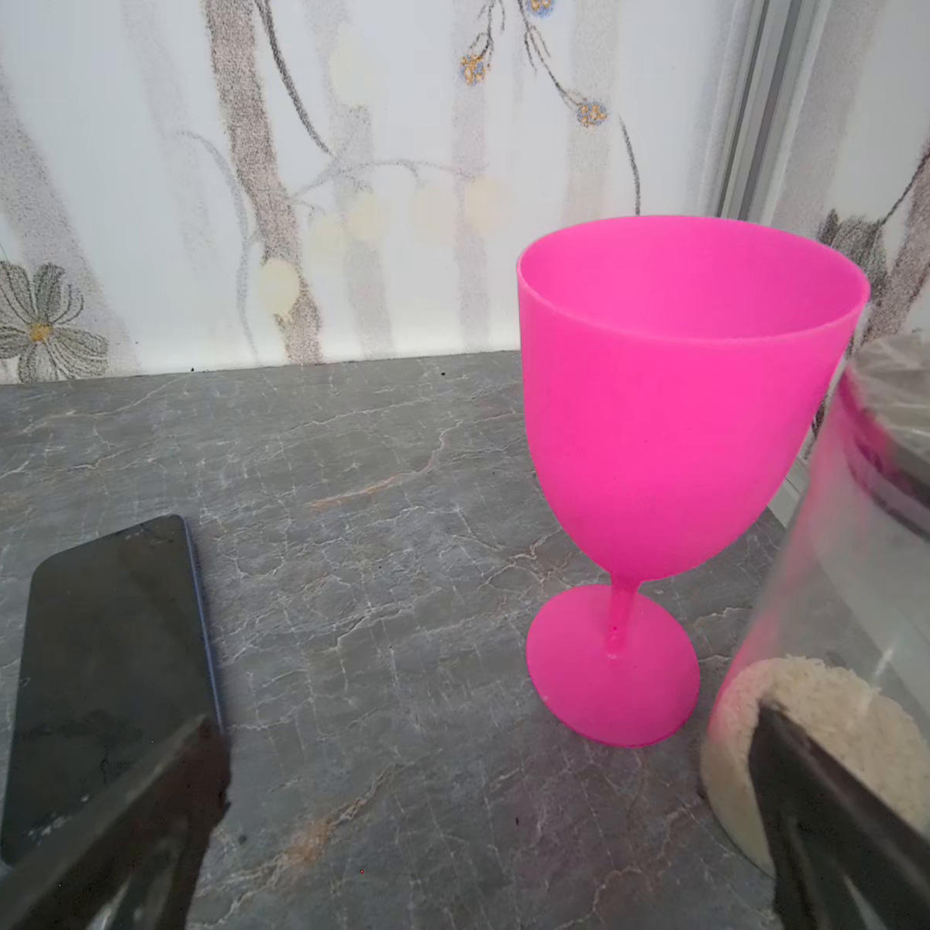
If the phone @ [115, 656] tows the pink goblet behind it, which way is the pair heading in the image, left or right?
=> left
If a robot asked for the leftmost of the phone and the pink goblet picked the phone, did it make a mistake?
=> no
If a depth map placed the phone at the distance where the pink goblet really is, would the mapped distance for the phone be too high or too low?
=> too low
